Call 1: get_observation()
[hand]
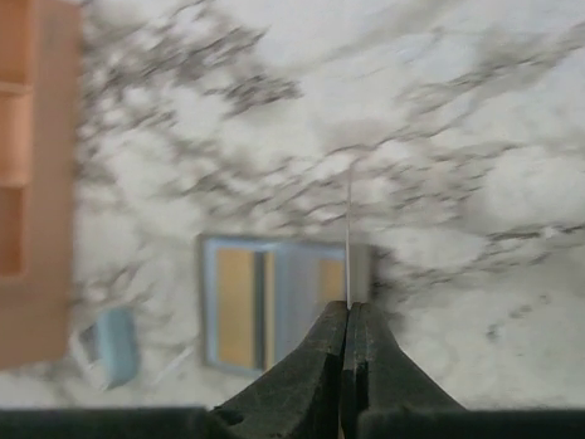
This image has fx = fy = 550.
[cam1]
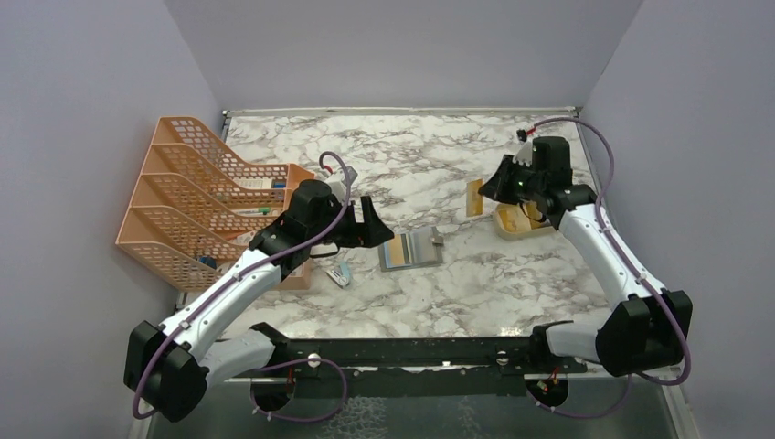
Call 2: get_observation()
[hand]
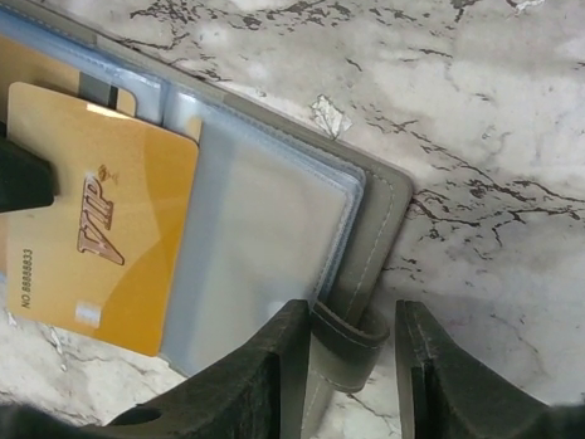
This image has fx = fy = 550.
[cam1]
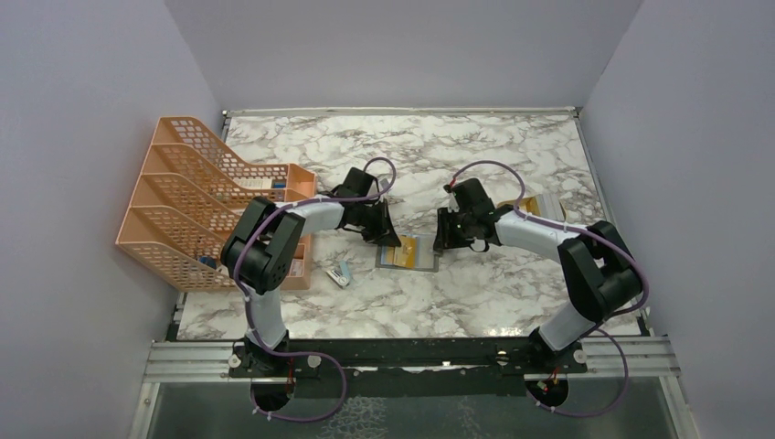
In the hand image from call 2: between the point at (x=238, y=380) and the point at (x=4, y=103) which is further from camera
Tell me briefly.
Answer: Farther: the point at (x=4, y=103)
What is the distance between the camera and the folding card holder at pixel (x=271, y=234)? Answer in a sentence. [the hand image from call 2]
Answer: The depth is 16.3 cm.
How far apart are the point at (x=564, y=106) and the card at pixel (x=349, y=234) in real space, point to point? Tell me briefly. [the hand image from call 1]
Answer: Roughly 15.2 cm in a straight line.
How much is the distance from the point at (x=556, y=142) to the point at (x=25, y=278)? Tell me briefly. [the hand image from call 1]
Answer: approx 44.7 cm
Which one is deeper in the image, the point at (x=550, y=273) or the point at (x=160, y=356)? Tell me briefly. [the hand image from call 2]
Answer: Probably the point at (x=160, y=356).
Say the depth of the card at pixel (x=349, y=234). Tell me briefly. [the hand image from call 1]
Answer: 35.6 cm or so.
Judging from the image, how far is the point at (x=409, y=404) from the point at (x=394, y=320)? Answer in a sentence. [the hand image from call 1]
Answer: The distance is about 26.8 cm.
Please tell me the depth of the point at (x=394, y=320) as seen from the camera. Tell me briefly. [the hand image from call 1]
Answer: 33.7 cm, roughly.
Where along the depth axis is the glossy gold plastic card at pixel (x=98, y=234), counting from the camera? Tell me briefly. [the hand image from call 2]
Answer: Roughly 18.4 cm.
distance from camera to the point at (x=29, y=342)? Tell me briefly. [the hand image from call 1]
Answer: 52.1 cm from the camera.
